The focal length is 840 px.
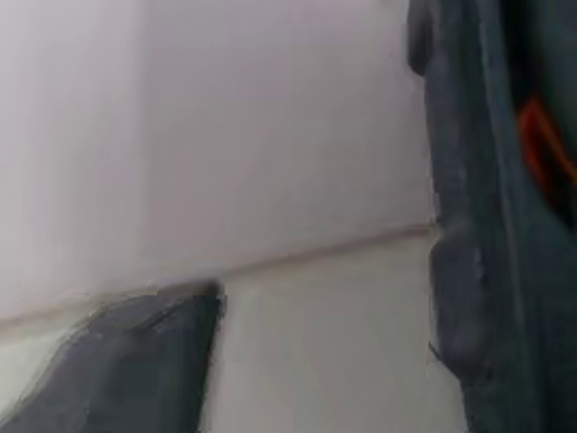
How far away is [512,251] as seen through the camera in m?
0.097

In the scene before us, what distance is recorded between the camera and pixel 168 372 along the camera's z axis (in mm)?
84

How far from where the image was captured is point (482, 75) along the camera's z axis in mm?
101

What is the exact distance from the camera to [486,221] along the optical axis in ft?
0.323

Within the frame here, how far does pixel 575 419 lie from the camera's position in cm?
9.5

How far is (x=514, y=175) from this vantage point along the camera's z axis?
0.099 metres

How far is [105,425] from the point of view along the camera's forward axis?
72 millimetres

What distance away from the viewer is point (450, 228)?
0.348 ft
